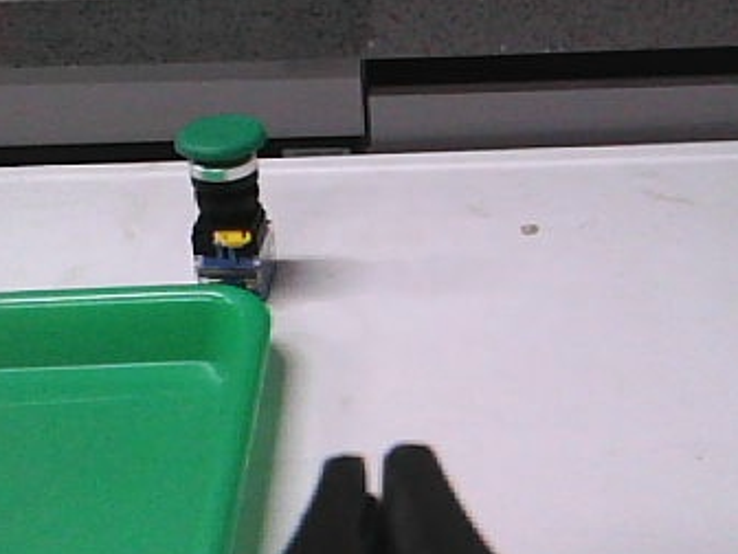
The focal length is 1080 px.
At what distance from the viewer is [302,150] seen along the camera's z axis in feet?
2.033

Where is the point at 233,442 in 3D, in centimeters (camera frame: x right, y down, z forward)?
(-4.5, 5.5, 36.2)

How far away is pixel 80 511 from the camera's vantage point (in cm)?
37.1

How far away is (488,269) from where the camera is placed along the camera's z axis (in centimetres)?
49.3

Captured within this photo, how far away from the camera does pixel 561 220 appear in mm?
530

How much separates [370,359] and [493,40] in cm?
20.9

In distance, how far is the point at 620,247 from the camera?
19.83 inches

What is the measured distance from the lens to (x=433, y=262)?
1.647 ft

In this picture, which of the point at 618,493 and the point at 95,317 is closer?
the point at 618,493

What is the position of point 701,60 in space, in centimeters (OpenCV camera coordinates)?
(18.1, -11.8, 58.6)

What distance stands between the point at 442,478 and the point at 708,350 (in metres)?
0.352

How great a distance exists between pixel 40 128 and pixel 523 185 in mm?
277

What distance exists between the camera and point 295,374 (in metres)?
0.432

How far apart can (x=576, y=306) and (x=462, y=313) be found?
0.160 ft

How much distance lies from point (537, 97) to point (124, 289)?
0.876 ft

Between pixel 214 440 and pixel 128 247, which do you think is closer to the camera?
pixel 214 440

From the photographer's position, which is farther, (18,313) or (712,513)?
(18,313)

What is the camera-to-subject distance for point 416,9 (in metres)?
0.555

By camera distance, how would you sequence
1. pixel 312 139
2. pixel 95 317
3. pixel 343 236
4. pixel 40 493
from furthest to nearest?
pixel 312 139 → pixel 343 236 → pixel 95 317 → pixel 40 493

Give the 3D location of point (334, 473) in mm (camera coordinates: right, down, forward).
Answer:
(-3, 19, 105)

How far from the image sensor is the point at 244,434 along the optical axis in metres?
0.368

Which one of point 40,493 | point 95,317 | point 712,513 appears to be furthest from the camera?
point 95,317

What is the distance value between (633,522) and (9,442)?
22.5cm
